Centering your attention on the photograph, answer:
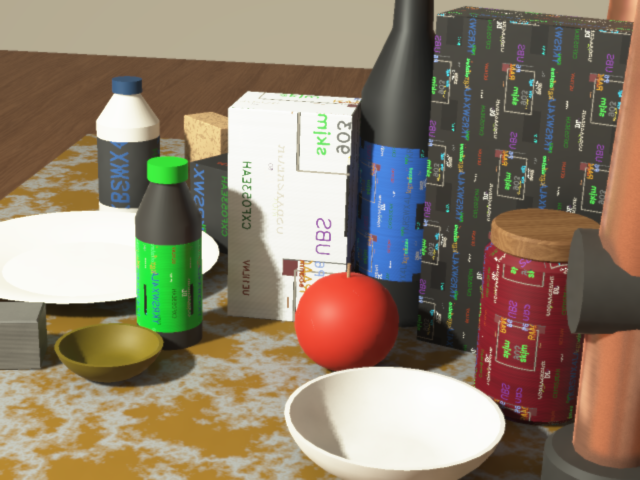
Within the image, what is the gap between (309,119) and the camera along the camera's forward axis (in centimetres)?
89.0

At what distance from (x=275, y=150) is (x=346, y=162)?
0.185ft

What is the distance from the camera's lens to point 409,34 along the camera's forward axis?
88.7 centimetres

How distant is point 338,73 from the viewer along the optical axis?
5338 millimetres

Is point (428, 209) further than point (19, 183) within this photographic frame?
No

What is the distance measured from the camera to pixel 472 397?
2.492 feet

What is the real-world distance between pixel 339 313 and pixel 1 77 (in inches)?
176.65

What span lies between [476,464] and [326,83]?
14.767 ft

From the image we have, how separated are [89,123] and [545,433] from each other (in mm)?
3666

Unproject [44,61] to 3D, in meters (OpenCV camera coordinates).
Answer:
(-1.288, -0.835, 5.403)

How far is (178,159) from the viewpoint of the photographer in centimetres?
87.1

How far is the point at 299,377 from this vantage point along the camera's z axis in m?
0.849

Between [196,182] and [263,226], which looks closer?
[263,226]

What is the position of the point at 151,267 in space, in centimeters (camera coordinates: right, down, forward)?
(-12.6, 2.1, 86.7)

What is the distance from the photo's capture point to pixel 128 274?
1.028 m

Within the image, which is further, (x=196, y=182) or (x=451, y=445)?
(x=196, y=182)

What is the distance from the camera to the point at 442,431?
76.0 cm
